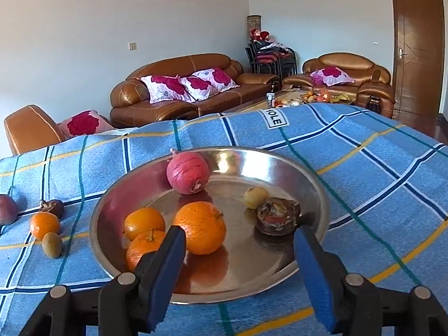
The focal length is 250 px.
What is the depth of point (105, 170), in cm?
31.6
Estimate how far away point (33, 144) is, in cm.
91.3
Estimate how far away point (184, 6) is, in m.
2.817
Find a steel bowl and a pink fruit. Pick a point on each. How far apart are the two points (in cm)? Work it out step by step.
Steel bowl: at (315, 196), depth ~ 23.2 cm
Pink fruit: at (188, 172), depth ~ 27.8 cm
Difference in the image plane ~ 13.6 cm
Depth difference = 27.8 - 23.2 = 4.6 cm
Total distance = sqrt(difference in the image plane**2 + depth difference**2) = sqrt(13.6**2 + 4.6**2) = 14.4 cm
